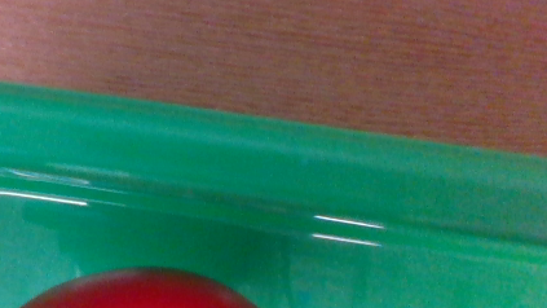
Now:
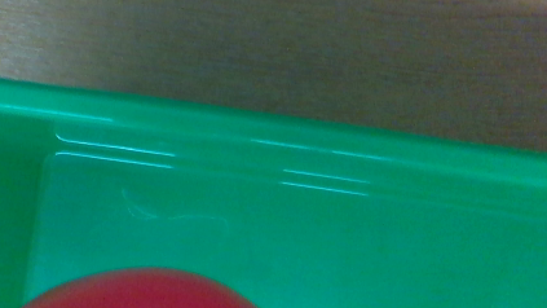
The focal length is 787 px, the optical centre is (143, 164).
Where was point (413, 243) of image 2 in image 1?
out of view
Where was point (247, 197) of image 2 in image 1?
[310, 266]
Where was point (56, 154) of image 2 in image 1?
out of view
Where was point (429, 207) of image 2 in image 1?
out of view
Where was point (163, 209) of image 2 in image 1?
hidden
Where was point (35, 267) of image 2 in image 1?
out of view
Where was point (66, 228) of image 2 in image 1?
out of view
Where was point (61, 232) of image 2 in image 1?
out of view
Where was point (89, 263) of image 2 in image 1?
out of view
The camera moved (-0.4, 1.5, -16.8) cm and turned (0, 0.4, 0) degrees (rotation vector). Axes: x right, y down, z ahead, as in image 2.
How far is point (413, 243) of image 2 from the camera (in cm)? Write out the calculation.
In image 1: out of view, so can't triangulate
Estimated depth ≈ 41.6 cm
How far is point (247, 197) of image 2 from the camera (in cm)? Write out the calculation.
In image 1: (310, 266)
Lens distortion: small
With the camera's turn undone = (310, 266) rotated by (0, -0.4, 0) degrees = (304, 266)
Parallax in y = 266 - 197 = 69 px
Pixels from centre = 266 - 164 = 102 px
Depth = (focal length · move down - pixels from centre · move ahead) / parallax = (787 · 1.5 - 102 · (-16.8)) / 69 = (1180.5 - (-1713.6)) / 69 = 2894.1 / 69 = 41.9 cm
